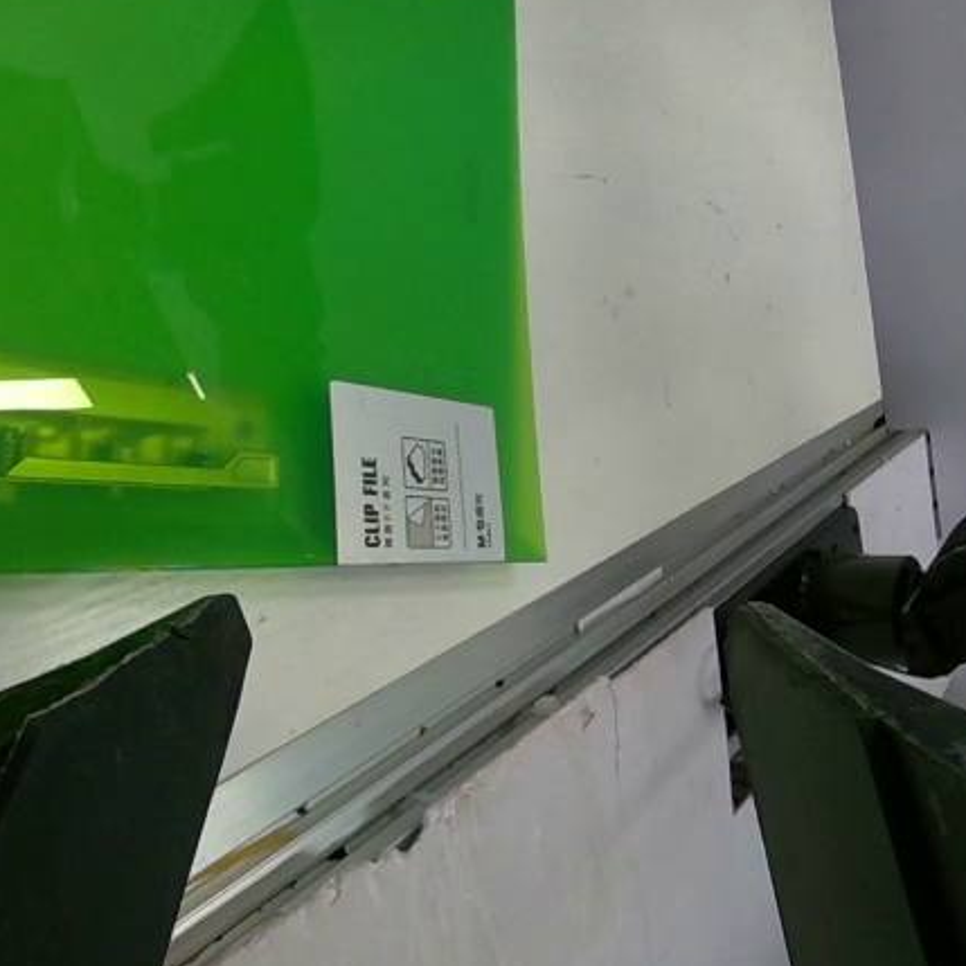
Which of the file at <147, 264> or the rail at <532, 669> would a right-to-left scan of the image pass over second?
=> the file
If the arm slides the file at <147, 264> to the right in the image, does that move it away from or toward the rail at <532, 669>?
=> toward
